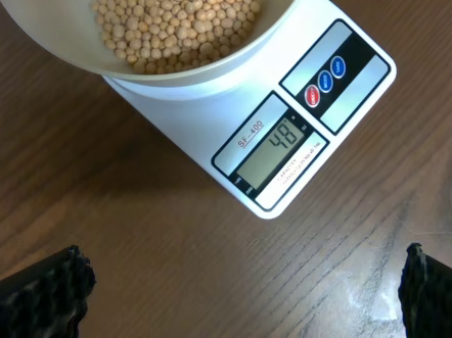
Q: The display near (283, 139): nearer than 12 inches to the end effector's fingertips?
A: Yes
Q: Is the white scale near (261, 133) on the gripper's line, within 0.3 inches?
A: No
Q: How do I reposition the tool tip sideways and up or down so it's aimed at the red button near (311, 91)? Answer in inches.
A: 1.8 right, 0.3 up
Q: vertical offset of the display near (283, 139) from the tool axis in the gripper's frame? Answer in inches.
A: 0.9 down
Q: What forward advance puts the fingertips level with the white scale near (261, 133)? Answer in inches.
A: 5.8
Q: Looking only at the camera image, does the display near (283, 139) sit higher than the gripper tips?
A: Yes
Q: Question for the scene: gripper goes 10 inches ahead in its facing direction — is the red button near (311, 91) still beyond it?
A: No
